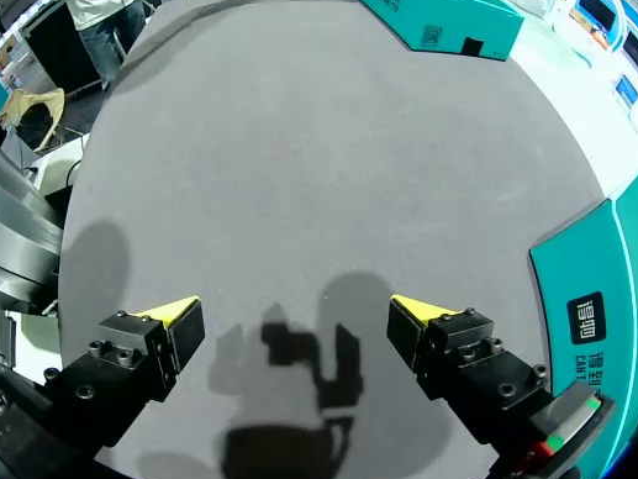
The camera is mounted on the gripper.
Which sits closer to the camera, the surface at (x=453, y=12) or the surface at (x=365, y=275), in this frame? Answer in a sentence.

That would be the surface at (x=365, y=275).

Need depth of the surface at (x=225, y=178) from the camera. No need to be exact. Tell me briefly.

About 28 centimeters.

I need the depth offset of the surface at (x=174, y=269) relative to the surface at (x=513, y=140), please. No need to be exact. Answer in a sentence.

Depth difference is -7 centimeters.

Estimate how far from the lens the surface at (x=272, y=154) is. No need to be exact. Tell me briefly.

Roughly 29 centimeters.

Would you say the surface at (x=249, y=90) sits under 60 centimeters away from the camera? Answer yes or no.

yes

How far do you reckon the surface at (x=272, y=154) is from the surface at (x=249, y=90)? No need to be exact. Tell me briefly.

Estimated: 13 centimeters.

